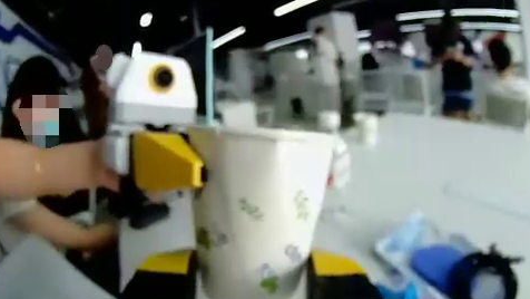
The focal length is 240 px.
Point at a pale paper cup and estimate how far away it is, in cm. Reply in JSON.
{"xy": [259, 215], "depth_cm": 7.7}
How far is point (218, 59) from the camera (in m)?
5.126
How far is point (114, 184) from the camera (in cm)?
20.6
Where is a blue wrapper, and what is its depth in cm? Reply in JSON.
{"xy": [404, 249], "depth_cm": 24.8}
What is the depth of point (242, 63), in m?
5.015
